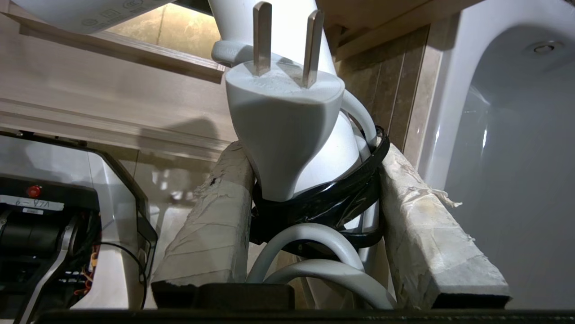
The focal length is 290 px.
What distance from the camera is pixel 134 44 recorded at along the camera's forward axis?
1.846 feet

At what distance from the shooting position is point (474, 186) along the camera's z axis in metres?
1.116

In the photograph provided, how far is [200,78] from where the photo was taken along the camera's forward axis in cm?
65.8

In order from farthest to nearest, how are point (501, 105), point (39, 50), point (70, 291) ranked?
point (501, 105) > point (70, 291) > point (39, 50)

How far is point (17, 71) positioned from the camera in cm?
52.9

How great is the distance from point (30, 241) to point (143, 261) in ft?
0.848

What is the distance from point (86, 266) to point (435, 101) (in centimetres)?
91.1

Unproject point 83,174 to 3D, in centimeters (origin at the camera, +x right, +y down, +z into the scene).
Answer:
(-48.4, 2.9, 67.9)

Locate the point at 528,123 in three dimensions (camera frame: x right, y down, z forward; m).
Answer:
(0.828, -0.135, 0.979)

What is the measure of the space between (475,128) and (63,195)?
1.328 meters

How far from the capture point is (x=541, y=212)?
94.2cm

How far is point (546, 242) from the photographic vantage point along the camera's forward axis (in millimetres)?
926

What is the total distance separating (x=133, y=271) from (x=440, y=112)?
2.741ft

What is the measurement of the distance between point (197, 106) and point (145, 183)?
0.380 m

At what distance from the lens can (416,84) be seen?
545 millimetres

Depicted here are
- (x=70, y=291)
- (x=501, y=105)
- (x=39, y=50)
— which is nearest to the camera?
(x=39, y=50)

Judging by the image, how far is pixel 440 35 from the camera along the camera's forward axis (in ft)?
1.768

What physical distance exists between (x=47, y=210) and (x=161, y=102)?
38.5 centimetres

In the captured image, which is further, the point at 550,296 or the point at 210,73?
the point at 550,296

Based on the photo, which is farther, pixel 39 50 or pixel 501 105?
pixel 501 105

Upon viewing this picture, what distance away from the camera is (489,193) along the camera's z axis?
3.536 ft

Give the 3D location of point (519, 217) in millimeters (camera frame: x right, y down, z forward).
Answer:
(805, 190, 991)

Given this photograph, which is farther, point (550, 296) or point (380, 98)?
point (550, 296)
